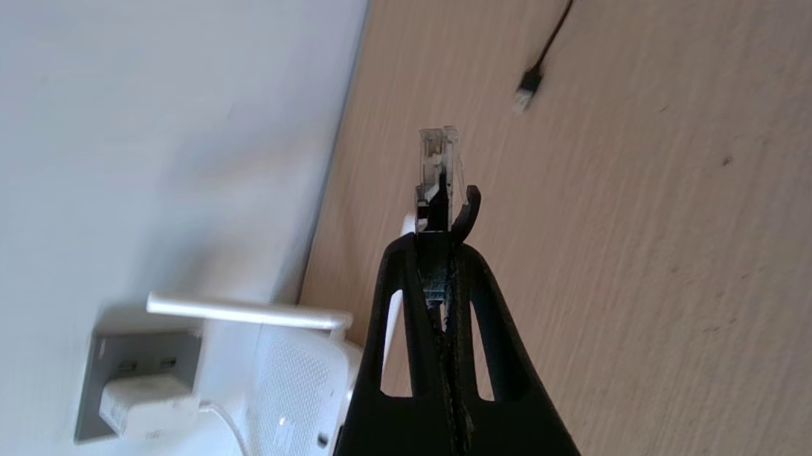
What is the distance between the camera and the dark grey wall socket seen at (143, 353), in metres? 0.391 metres
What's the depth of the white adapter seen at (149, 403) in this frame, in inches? 14.5 inches
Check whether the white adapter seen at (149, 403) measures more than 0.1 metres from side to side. no
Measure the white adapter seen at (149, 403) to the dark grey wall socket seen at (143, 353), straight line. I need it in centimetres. 4.5 centimetres
